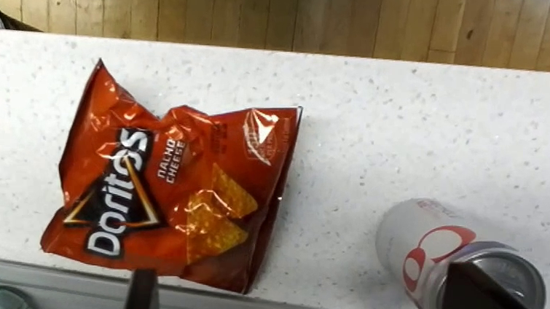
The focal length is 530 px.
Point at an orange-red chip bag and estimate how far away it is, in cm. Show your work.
Location: (174, 188)
Edge pixels: (62, 154), (277, 207)
Apparent size = √((277 − 62)² + (207 − 154)²) = 221 px
Real size ≈ 13.2 cm
Distance = focal length × real size / apparent size = 530 × 13.2 / 221 = 31.7 cm
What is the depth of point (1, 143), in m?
0.348
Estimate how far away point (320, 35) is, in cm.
109.0
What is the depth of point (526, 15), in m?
1.068
